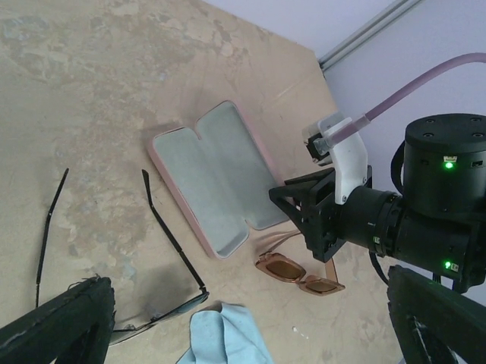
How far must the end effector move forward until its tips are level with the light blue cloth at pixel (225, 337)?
Roughly 5.7 inches ahead of the tips.
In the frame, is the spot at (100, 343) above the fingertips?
No.
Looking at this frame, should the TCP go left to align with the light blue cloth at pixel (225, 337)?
yes
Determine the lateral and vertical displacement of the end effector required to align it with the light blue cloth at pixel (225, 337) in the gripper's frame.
It's 0.9 inches left and 8.5 inches down.
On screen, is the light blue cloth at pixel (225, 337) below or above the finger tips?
In the 2D image, the light blue cloth at pixel (225, 337) is below the finger tips.
